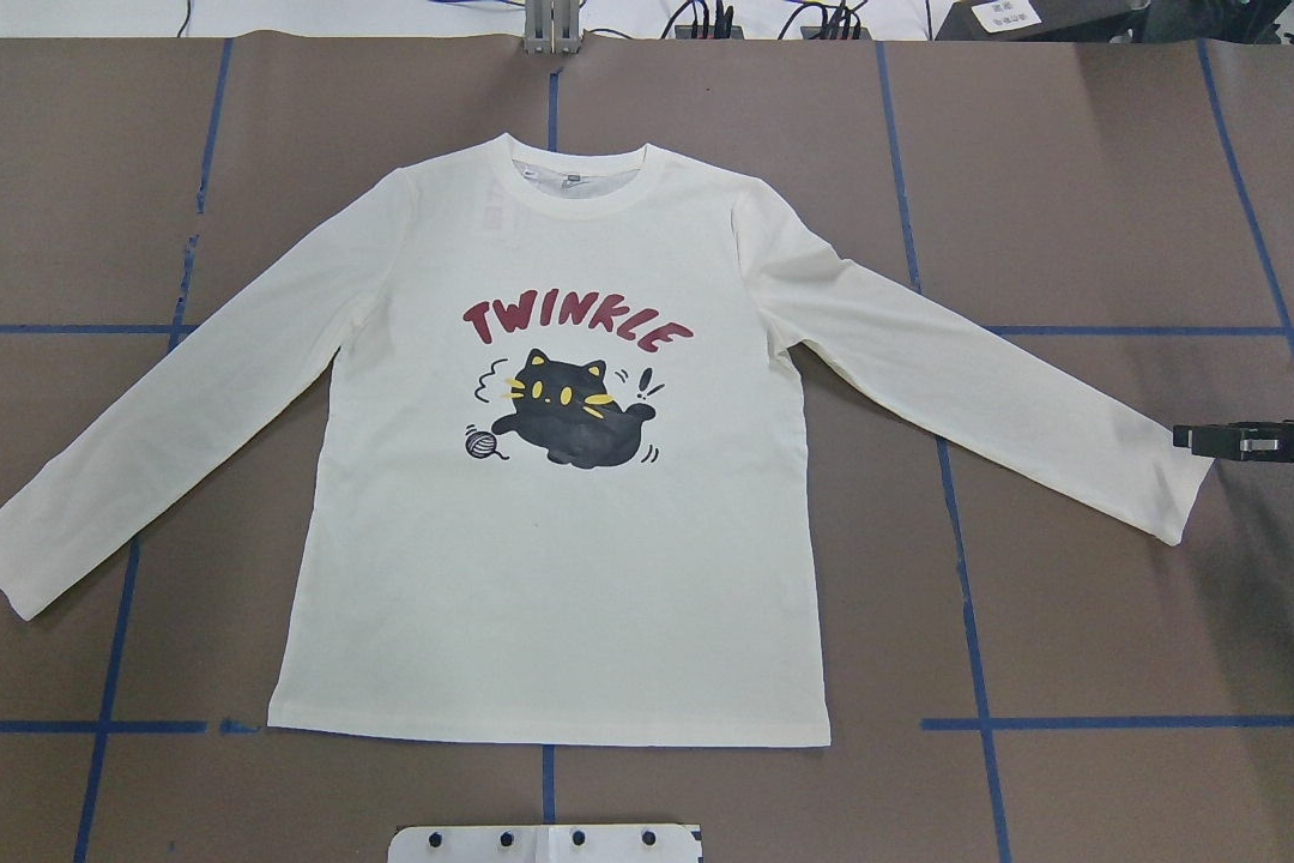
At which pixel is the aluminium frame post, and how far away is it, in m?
(551, 26), 0.989 m
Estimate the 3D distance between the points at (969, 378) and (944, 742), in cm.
37.0
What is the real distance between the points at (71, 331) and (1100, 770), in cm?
110.0
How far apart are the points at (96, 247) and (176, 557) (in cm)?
37.8
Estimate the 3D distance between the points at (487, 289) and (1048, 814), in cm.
73.2
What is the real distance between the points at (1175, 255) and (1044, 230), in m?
0.15
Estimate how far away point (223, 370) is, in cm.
87.3
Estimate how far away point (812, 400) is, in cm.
87.2
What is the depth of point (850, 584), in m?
0.81
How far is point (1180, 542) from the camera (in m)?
0.82
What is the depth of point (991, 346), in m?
0.90
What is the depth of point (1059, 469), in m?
0.85
